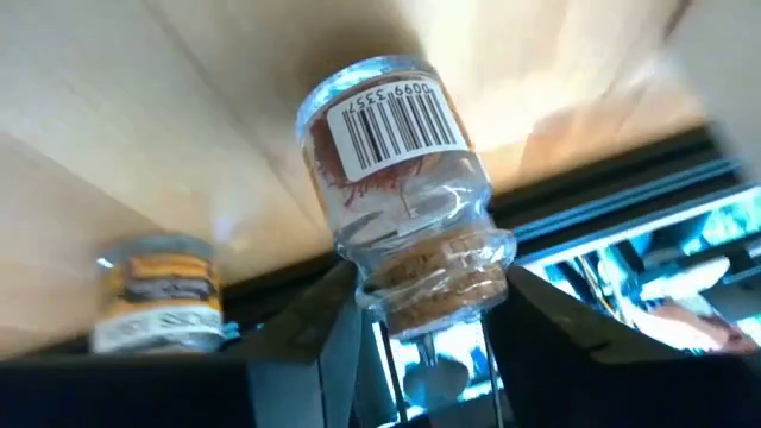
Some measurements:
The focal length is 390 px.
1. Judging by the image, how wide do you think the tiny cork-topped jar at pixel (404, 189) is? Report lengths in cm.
3.8 cm
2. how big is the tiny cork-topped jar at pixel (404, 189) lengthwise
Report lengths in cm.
6.0 cm
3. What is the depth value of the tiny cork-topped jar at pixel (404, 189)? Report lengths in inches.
3.2 in
